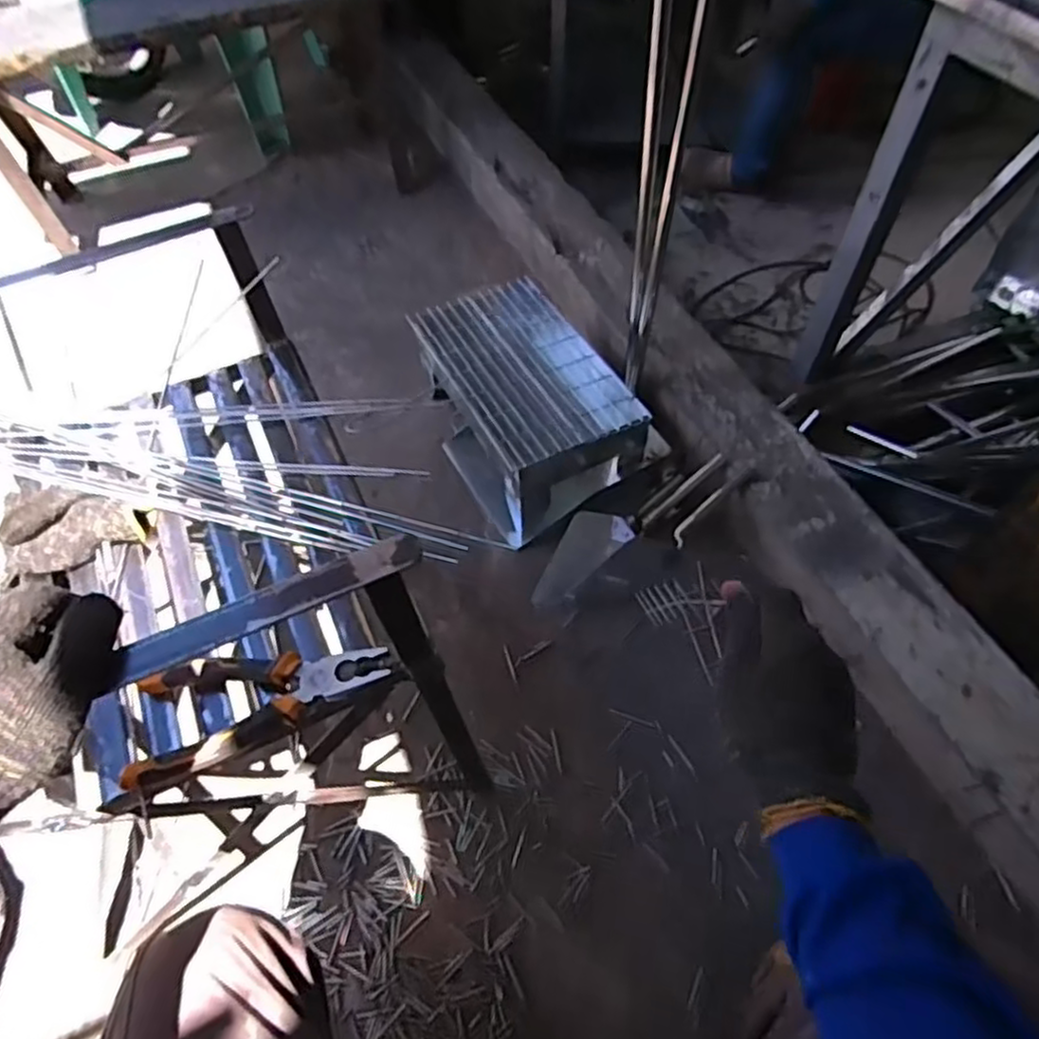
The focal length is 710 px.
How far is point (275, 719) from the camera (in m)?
0.52
